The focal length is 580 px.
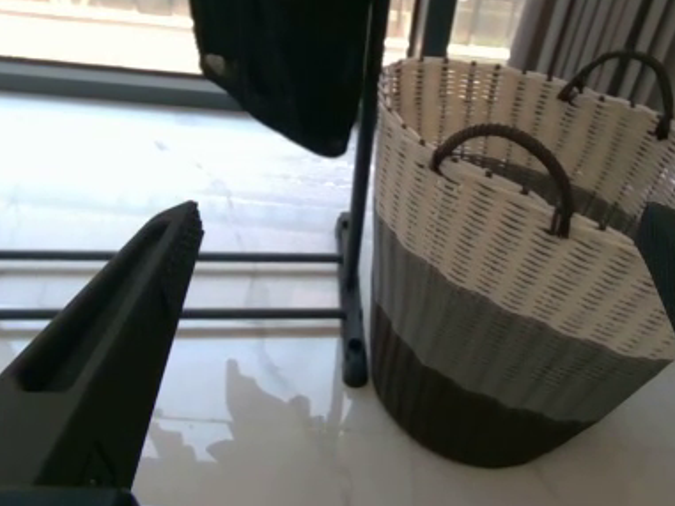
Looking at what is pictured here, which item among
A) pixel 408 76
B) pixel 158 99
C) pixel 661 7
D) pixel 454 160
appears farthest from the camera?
pixel 158 99

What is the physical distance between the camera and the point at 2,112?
58.43 inches

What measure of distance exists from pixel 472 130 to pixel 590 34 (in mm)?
795

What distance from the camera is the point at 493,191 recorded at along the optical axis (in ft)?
1.814

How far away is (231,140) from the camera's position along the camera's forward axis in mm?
1457

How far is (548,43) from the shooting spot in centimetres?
116.6

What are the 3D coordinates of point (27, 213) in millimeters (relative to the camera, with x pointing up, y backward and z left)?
(81, -1174, 619)

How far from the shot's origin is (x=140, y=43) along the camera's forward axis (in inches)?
62.28

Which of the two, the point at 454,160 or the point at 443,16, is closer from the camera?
the point at 454,160

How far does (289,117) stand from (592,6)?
29.91 inches

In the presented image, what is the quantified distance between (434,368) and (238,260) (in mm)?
491

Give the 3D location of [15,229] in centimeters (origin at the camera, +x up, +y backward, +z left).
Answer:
(4.7, -113.0, 61.8)

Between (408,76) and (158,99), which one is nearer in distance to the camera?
(408,76)

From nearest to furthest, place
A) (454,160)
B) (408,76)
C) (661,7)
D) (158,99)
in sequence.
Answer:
1. (454,160)
2. (408,76)
3. (661,7)
4. (158,99)

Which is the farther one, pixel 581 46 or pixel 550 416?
pixel 581 46

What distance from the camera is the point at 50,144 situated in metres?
1.385

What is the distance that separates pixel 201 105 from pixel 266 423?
3.326 ft

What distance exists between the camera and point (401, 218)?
663mm

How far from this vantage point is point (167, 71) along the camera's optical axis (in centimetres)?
160.3

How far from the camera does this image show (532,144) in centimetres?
51.4

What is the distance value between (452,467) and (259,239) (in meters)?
0.576

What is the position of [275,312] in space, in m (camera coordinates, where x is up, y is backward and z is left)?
(-0.100, -0.985, 0.104)

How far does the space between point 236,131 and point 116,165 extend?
31.7 cm
